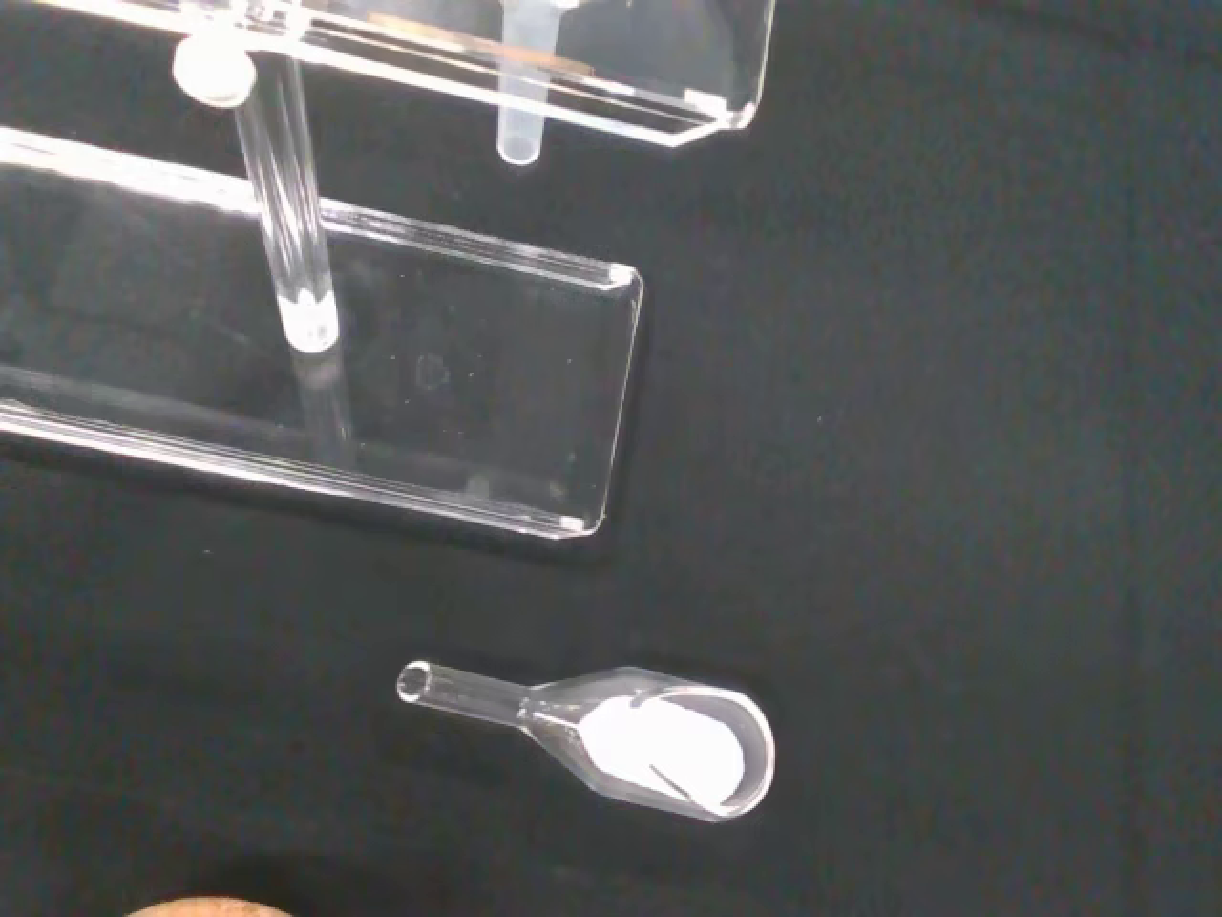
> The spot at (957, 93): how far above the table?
about 0.000m
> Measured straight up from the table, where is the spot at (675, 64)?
about 0.185m
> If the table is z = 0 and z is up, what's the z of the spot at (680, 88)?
about 0.184m
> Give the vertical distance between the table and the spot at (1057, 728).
about 0.000m
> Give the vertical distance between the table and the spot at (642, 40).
about 0.184m
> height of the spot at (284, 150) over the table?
about 0.100m
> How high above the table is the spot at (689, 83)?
about 0.185m
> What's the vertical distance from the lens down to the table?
about 0.337m
